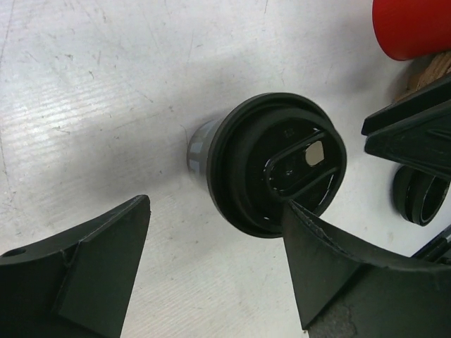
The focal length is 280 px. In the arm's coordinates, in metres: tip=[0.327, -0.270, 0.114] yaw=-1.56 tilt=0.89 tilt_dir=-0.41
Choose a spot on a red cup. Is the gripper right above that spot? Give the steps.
Red cup: pixel (412, 28)
Going straight down, the gripper lands at: (209, 202)
Offset right in the image ≈ 0.251 m
Offset up in the image ≈ 0.157 m
Image right, in the arm's axes = (cos(yaw), sin(yaw)) = (cos(-1.56), sin(-1.56)) = (0.011, -1.000)
Image up, in the arm's axes = (-sin(yaw), cos(yaw)) = (1.000, 0.011)
Move = offset right · image right + offset up · image up = 0.251 · (0.011, -1.000) + 0.157 · (1.000, 0.011) = (0.160, -0.249) m
New position = tip + move = (0.327, -0.270) + (0.160, -0.249) = (0.487, -0.519) m
Distance to move = √(0.160² + (-0.249)²) = 0.296 m
Lined up (within 0.02 m)? 0.296 ≥ 0.02, so no
